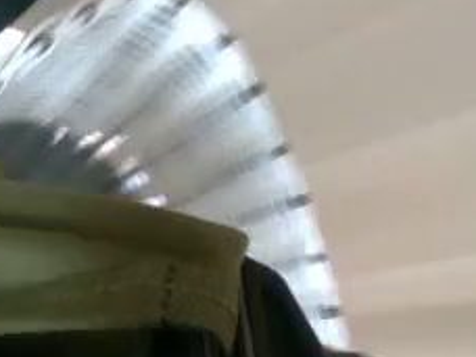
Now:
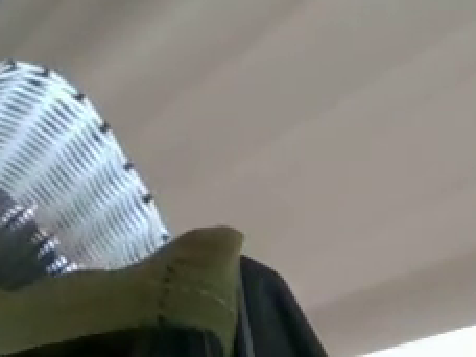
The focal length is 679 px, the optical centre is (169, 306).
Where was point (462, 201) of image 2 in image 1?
out of view
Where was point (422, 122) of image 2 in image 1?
out of view
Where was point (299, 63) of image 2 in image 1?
out of view
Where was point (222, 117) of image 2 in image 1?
[400, 70]
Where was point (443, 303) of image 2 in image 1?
out of view
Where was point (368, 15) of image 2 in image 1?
out of view
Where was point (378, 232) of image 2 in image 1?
out of view
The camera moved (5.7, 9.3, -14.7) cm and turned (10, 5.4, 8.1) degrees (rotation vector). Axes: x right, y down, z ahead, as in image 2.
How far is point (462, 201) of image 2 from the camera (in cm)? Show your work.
Same point in image 1: out of view, so can't triangulate
Depth ≈ 80.5 cm
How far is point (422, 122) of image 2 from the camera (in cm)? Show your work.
Same point in image 1: out of view, so can't triangulate
Depth ≈ 71.4 cm
